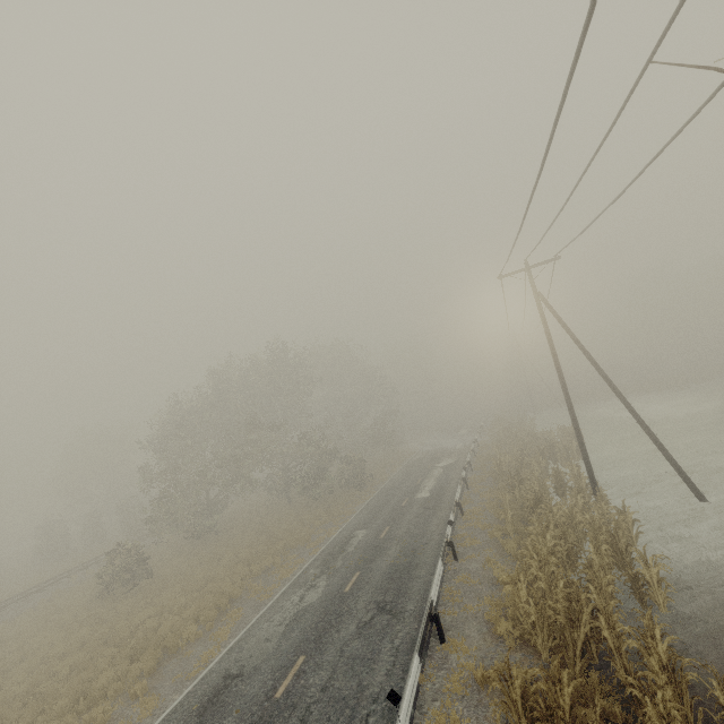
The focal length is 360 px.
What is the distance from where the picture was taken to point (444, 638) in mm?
10609

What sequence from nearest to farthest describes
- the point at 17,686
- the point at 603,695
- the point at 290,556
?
1. the point at 603,695
2. the point at 17,686
3. the point at 290,556

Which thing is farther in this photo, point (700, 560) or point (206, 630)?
point (206, 630)

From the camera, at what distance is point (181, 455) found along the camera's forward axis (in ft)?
92.0

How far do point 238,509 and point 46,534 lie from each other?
19.4m

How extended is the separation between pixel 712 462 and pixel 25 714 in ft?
105

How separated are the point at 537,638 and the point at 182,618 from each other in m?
15.8

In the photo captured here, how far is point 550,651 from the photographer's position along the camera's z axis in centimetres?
946

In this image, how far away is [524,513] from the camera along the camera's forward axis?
58.7ft

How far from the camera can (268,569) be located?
20.0 meters

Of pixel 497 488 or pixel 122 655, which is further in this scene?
pixel 497 488

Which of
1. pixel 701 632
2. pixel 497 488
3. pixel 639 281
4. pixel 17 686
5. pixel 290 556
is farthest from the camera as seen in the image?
pixel 639 281

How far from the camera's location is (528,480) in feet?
66.0

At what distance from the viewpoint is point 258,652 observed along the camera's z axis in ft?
40.0

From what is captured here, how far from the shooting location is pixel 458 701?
8.59m

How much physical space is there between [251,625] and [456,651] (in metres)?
8.39

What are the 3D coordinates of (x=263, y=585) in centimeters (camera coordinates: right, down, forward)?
(-495, 1117, 1809)

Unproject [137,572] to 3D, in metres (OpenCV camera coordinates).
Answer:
(-15.32, 14.40, 24.70)

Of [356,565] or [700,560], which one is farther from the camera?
[356,565]
